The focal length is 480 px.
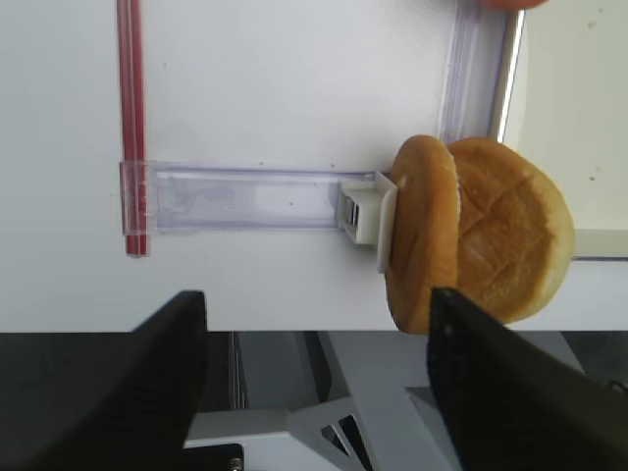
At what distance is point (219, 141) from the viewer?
25.1 centimetres

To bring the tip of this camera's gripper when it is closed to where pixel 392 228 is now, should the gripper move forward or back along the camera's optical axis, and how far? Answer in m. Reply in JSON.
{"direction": "forward", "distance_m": 0.102}

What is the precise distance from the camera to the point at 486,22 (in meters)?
0.25

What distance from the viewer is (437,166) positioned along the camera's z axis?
0.19 m

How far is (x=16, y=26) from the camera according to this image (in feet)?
0.73

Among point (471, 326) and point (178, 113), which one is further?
point (178, 113)

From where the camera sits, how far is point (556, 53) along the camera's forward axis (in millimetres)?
260

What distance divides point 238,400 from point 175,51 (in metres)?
0.64

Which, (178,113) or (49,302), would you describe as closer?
(178,113)

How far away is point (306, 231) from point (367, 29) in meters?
0.11

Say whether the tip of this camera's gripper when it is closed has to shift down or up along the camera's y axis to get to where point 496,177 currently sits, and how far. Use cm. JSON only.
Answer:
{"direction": "up", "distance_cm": 4.4}

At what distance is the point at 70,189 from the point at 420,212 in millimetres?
178

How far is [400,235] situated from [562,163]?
128mm

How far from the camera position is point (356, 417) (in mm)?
496

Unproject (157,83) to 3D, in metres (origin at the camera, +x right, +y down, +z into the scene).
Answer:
(-0.078, -0.064, 0.239)

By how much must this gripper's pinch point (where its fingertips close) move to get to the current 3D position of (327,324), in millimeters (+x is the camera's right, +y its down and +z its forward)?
(6, 40, 172)

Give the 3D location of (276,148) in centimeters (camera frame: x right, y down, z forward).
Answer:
(-2.1, -3.4, 25.6)

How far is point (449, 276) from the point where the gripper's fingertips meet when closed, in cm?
7.9

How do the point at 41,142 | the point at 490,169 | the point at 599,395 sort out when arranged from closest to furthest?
the point at 599,395 < the point at 490,169 < the point at 41,142

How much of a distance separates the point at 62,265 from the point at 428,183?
0.648 feet

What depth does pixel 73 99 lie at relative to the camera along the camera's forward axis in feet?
0.78

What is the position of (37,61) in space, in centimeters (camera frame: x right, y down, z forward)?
(-13.1, -7.2, 22.9)

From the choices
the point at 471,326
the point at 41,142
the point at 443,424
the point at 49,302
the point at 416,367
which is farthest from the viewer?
the point at 416,367

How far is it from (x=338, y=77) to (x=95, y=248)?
158 millimetres

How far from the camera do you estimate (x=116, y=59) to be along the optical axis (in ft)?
0.77

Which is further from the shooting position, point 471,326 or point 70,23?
point 70,23

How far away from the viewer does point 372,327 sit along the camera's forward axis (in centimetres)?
29.8
